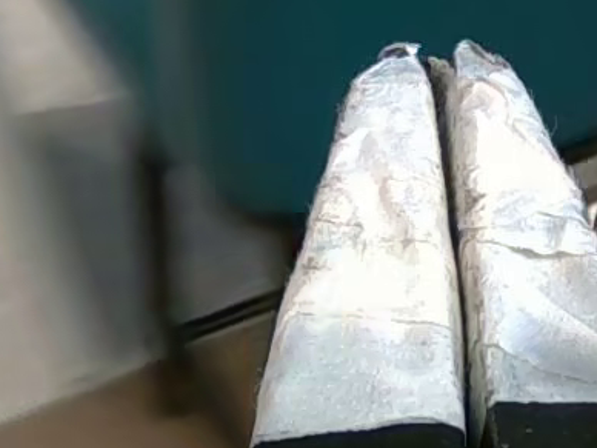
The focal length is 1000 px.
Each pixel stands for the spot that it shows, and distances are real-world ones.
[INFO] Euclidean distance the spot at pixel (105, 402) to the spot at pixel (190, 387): 107 millimetres
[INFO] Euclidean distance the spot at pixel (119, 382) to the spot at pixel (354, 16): 844 millimetres
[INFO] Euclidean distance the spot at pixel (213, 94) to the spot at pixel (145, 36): 159 millimetres
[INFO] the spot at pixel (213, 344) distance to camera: 1234 millimetres
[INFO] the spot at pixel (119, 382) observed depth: 1203 millimetres
